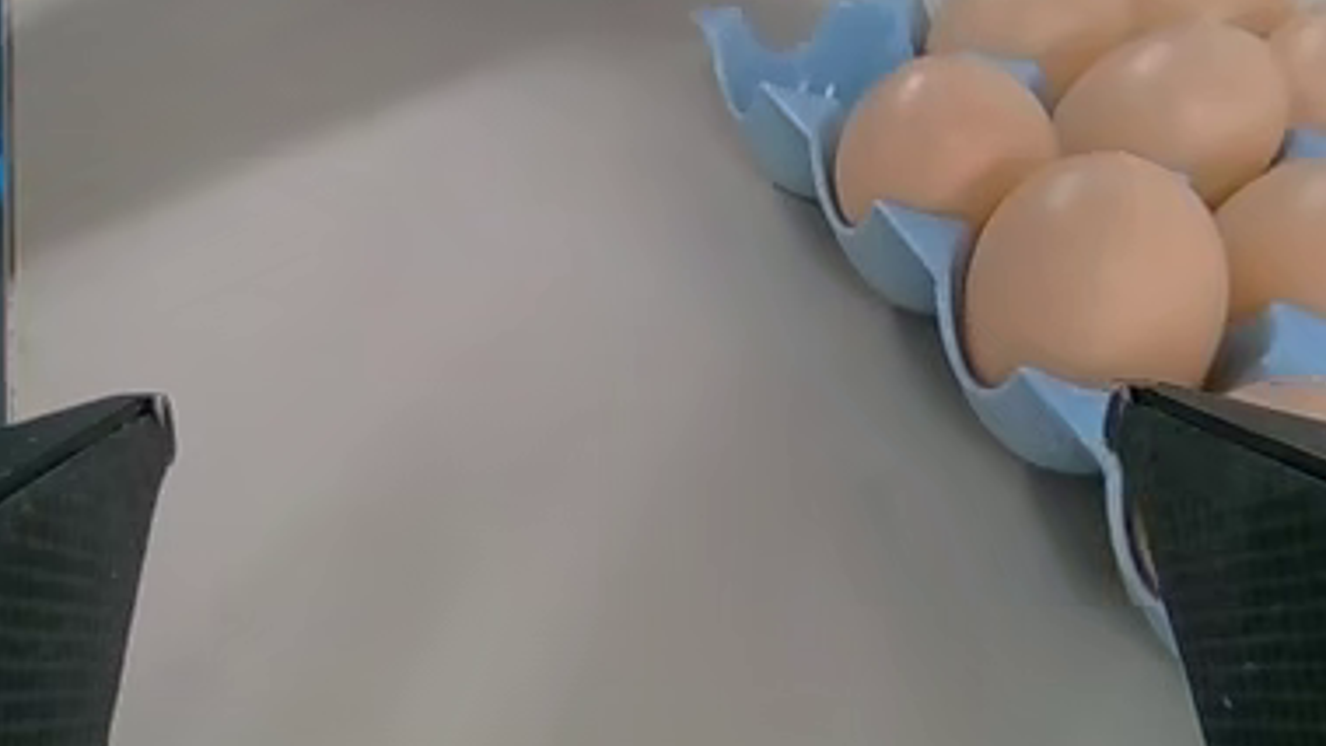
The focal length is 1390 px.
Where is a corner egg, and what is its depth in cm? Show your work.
Position in the image: (1194, 96)
Edge pixels: (1093, 69), (1281, 135)
Size in the image = sqrt((1281 - 1093)^2 + (135 - 69)^2) = 199 px
Actual size ≈ 3.7 cm
Depth = focal length * actual size / size in the image = 1390 * 3.7 / 199 = 25.8 cm
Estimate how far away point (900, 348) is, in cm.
27.4
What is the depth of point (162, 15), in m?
0.36
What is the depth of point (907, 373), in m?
0.27
